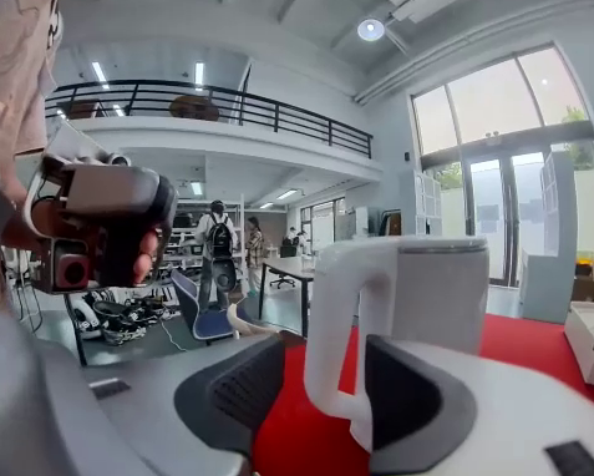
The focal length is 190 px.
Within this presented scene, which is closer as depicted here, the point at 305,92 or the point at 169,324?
the point at 169,324

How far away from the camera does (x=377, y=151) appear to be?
12.750 feet

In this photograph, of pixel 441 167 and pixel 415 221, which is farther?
pixel 441 167

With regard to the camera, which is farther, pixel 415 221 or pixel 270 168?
pixel 270 168

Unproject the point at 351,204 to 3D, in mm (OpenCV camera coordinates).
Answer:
(1432, -879, 4739)

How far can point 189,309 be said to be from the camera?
962 millimetres

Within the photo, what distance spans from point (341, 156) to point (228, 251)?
2.77 meters

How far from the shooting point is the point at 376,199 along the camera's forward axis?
399.5 centimetres

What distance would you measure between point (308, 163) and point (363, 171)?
4.321 feet

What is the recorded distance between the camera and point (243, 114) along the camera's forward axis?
3.12 metres

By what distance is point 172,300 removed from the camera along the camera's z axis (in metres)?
2.66

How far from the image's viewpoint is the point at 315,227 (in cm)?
626.6

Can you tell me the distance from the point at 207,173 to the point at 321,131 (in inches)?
98.31

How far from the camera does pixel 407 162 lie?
3262 millimetres

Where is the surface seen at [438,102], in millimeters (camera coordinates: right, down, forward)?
(2960, -2984, 2811)

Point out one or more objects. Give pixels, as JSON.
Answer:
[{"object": "kettle handle", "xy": [334, 332]}]

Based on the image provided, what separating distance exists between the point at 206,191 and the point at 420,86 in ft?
19.05

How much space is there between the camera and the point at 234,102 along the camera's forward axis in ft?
9.65
